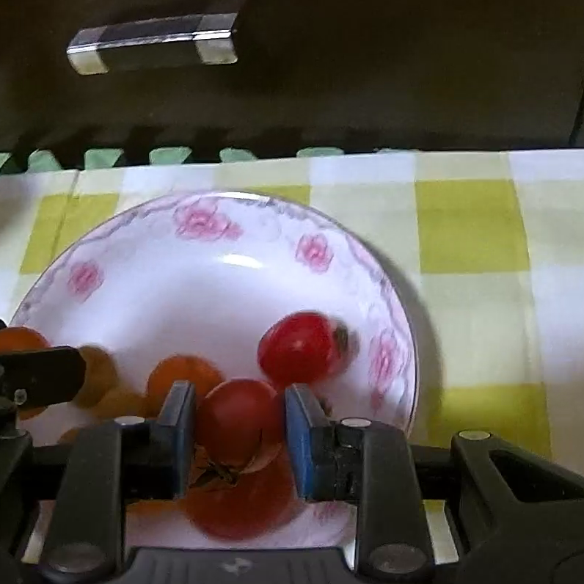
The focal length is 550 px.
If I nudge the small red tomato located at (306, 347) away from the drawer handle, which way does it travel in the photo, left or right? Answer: right
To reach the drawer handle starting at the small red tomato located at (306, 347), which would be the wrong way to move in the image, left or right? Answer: right
